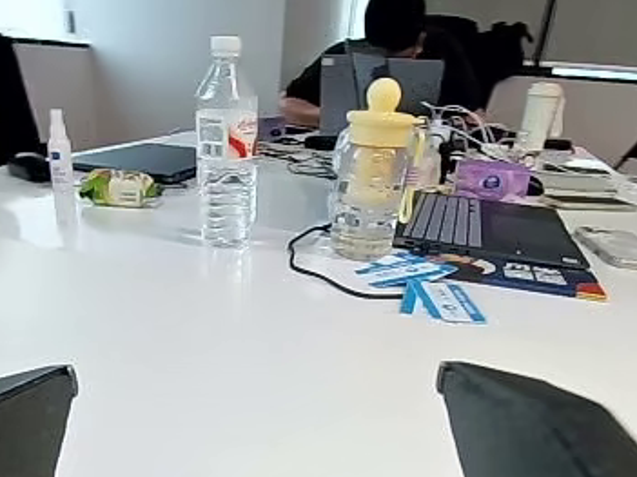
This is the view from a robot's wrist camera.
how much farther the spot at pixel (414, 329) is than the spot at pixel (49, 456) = 43.8 centimetres
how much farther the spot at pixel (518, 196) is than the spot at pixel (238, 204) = 51.2 centimetres
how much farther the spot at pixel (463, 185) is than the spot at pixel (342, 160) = 49.0 centimetres
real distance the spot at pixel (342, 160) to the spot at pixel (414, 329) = 28.9 centimetres
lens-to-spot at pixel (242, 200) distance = 70.7 centimetres
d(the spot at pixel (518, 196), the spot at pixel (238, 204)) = 72.2 centimetres
